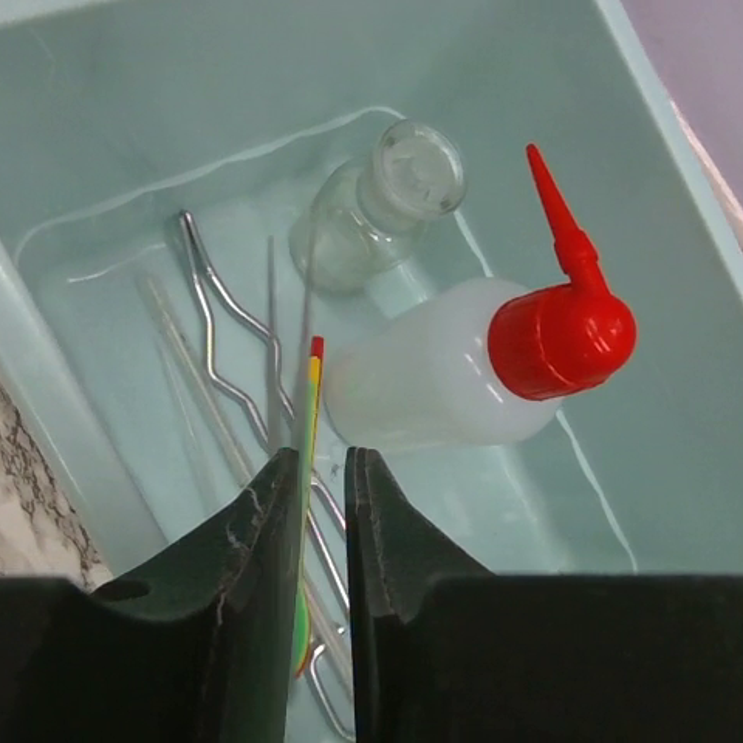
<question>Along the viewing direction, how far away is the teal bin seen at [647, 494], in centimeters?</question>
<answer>28.6</answer>
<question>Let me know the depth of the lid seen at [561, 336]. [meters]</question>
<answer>0.188</answer>
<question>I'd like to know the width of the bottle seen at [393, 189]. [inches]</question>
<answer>1.7</answer>
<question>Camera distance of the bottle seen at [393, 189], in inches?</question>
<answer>9.6</answer>
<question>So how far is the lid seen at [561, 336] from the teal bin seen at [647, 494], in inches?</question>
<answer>5.3</answer>
